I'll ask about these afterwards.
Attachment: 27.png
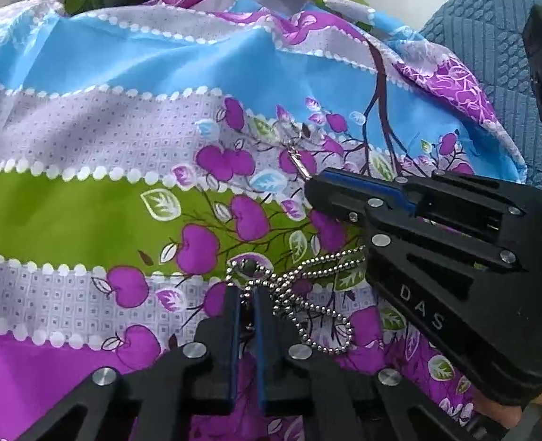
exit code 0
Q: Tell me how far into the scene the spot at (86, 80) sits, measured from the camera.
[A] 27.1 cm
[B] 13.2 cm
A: B
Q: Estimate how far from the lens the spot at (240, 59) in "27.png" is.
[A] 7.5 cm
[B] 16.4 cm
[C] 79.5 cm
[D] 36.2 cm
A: B
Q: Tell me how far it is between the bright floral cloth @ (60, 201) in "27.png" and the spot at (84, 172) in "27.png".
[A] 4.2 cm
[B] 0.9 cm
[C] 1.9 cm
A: C
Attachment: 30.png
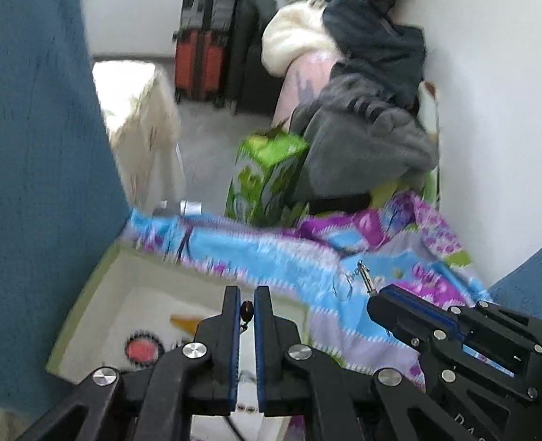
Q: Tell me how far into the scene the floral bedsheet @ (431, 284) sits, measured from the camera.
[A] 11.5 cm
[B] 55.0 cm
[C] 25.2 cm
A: B
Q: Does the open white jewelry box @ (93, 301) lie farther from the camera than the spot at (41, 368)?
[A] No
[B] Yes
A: B
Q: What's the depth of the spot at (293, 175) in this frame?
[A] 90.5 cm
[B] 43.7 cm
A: A
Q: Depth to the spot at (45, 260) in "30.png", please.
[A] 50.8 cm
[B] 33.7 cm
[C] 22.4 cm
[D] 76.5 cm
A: C
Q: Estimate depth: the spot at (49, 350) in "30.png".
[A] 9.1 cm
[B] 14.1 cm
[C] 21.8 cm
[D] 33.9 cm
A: C
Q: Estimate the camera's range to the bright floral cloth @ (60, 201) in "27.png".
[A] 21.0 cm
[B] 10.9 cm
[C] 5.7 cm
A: B
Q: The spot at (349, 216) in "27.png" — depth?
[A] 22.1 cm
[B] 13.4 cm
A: B
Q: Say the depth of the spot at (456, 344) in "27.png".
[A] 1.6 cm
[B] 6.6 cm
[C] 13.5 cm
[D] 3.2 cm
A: B
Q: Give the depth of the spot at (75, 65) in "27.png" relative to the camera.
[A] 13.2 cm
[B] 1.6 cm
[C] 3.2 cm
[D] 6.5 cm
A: A
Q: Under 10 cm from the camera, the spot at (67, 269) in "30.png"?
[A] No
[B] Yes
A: A
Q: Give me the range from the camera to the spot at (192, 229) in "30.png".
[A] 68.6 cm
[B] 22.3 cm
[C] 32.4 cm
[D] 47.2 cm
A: D
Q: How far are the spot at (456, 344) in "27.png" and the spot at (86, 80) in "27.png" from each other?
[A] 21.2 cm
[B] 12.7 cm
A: A
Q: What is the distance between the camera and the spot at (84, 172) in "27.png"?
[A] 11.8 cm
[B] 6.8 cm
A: A
